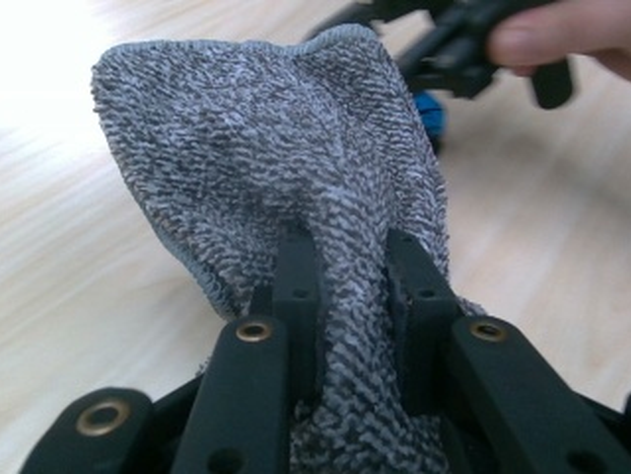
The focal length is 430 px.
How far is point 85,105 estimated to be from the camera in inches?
9.64

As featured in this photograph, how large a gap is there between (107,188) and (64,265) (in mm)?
46

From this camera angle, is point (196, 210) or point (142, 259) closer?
point (196, 210)

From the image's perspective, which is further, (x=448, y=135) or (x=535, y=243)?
(x=448, y=135)

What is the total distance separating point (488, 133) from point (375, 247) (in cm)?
22.2

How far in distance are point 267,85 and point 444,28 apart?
10.6 centimetres

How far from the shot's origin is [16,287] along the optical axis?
0.594 feet

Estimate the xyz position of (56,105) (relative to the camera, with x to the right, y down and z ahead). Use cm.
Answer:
(-15.0, -7.6, 24.2)

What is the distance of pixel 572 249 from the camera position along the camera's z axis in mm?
235

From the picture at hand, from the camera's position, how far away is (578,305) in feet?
0.708

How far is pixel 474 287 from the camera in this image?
0.213 metres

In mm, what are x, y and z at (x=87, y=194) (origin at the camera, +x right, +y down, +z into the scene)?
(-115, -21, 212)

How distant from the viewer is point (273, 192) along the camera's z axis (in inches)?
4.04

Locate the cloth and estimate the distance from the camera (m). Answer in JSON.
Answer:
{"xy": [280, 157], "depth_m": 0.104}

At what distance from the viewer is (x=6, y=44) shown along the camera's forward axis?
0.265m

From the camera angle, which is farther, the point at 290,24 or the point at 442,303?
the point at 290,24

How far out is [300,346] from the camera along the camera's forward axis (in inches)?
2.99

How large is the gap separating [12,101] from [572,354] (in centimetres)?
32.4
